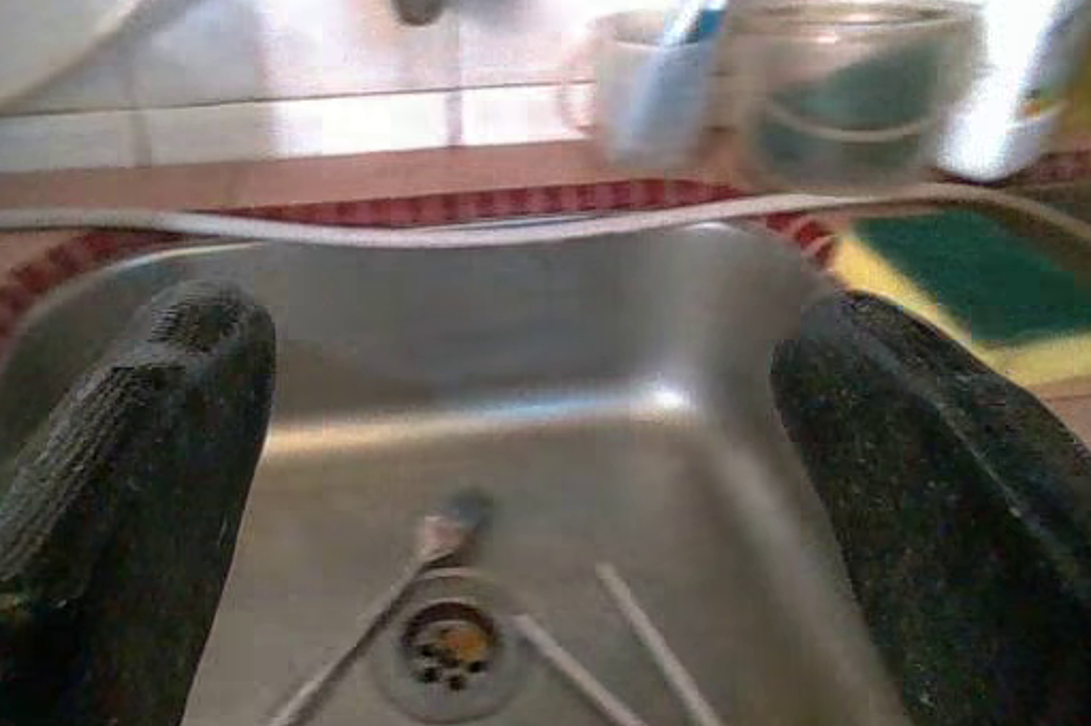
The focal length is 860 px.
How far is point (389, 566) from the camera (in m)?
0.471
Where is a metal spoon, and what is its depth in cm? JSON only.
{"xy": [447, 528], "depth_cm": 48.9}
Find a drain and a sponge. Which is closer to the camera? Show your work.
Drain: pixel (447, 656), depth: about 42.7 cm
Sponge: pixel (1040, 325), depth: about 34.0 cm
Comparison: 34.0 < 42.7
Answer: sponge
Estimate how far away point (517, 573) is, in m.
0.465
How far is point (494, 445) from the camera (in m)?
0.535
